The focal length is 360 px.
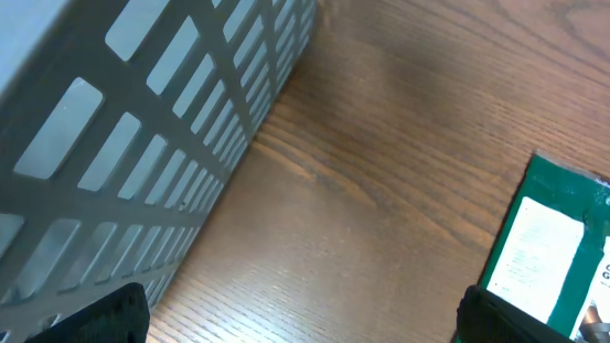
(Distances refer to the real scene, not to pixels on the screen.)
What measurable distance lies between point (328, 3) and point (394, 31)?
0.234 ft

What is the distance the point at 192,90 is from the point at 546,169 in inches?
12.29

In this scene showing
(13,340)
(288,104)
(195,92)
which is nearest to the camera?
(13,340)

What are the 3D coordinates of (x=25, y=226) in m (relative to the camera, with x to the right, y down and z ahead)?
(-0.067, 0.013, 0.084)

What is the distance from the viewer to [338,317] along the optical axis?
0.29 metres

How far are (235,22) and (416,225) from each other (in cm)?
23.3

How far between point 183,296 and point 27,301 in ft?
0.70

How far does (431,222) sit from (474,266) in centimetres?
5.0

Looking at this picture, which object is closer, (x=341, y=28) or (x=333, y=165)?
(x=333, y=165)

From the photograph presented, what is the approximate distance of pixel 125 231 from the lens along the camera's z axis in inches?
5.59

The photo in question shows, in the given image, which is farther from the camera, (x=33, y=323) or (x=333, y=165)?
(x=333, y=165)

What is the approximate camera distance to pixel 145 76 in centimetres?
10.1

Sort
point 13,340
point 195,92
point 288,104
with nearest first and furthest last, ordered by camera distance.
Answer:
point 13,340 → point 195,92 → point 288,104

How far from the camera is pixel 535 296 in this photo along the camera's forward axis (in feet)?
0.92

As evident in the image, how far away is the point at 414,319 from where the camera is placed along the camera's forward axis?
0.29 meters

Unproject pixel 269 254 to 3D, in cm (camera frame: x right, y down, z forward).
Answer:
(-3.0, 7.1, 30.7)

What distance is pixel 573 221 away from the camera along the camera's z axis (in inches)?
11.67

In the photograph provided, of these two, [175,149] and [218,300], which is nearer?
[175,149]

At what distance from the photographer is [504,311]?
76 millimetres

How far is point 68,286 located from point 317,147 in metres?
0.23

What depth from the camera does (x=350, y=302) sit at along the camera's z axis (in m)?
0.30

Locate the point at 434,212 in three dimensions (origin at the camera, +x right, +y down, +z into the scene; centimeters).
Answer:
(11.2, 3.6, 31.1)

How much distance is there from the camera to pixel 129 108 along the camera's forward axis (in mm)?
102
